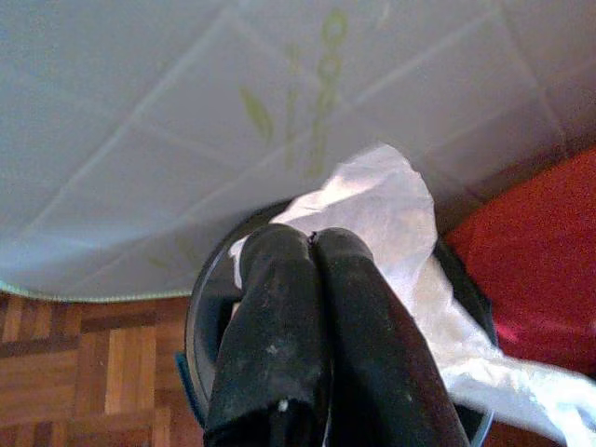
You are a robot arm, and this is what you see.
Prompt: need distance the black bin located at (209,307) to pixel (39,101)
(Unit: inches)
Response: 8.6

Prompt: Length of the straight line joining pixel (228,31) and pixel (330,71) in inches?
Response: 2.8

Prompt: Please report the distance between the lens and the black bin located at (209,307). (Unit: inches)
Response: 14.2

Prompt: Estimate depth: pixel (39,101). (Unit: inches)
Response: 9.0

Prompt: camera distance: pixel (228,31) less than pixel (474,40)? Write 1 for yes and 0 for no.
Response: 1

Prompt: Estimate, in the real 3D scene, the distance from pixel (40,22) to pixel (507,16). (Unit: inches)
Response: 10.0

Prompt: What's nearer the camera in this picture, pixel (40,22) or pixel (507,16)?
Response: pixel (40,22)

